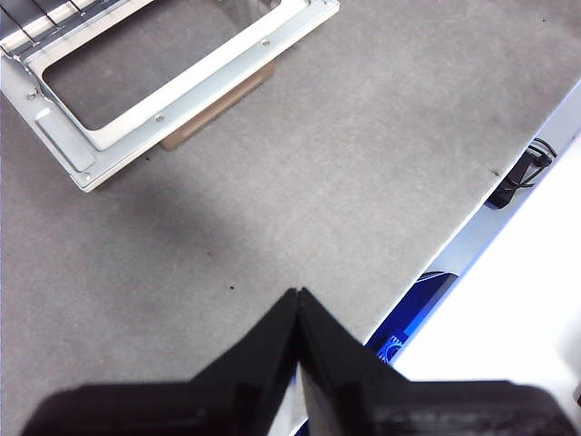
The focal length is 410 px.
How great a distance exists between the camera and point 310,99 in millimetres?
418

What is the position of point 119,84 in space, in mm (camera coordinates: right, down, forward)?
(-178, -135, 416)

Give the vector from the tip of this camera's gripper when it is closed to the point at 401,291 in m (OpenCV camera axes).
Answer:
(0.089, 0.033, 0.234)

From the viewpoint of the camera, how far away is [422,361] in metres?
0.342

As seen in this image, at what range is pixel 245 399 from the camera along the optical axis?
0.204ft

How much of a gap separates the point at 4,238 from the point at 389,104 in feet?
1.242

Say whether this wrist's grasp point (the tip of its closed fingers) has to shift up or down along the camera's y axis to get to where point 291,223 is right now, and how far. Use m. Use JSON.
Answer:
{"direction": "up", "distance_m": 0.025}

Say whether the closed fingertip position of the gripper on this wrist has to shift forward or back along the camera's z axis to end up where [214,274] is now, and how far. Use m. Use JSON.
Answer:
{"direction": "forward", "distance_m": 0.234}

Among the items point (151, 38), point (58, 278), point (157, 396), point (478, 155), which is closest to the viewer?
point (157, 396)

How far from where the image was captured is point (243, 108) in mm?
413

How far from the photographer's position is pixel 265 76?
423 mm

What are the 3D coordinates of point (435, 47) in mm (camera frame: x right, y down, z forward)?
(148, -183, 444)

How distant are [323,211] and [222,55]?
0.554 feet

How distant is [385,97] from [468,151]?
9.8 centimetres

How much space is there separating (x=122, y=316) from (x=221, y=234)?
0.105m

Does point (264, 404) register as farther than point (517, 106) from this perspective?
No

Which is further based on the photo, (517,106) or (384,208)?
(517,106)

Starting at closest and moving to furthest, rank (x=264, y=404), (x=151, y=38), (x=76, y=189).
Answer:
(x=264, y=404), (x=76, y=189), (x=151, y=38)

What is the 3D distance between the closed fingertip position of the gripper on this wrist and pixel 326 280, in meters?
0.238

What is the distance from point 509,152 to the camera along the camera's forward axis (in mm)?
405

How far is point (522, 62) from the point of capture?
441 millimetres

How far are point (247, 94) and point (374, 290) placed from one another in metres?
0.230

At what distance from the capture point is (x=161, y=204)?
37.6 centimetres

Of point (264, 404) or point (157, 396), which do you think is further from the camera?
point (264, 404)

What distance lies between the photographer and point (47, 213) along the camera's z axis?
0.369 meters

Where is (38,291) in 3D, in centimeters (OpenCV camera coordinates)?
(-21.6, 6.1, 34.7)

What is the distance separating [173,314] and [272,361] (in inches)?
11.07
